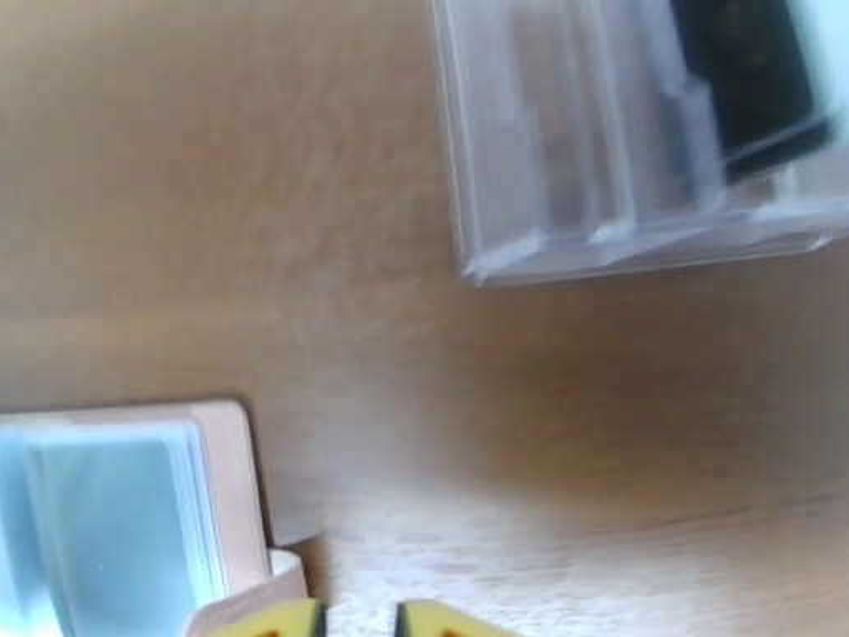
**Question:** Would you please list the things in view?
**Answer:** Clear plastic container, pinkish case with clear sleeves, wooden surface, yellow gripper tips

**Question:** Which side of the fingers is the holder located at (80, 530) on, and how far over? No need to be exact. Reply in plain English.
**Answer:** The left-right offset of the holder located at (80, 530) with respect to the end effector is 9 centimeters left.

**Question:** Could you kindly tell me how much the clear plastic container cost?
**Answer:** Can't tell from the photo

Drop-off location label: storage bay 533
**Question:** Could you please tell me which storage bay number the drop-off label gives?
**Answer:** 533

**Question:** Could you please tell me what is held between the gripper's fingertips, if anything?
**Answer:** Nothing

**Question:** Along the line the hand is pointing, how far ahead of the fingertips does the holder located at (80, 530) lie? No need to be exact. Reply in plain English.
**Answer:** The holder located at (80, 530) lies ahead of the gripper tips, along the gripper axis, by 6 centimeters.

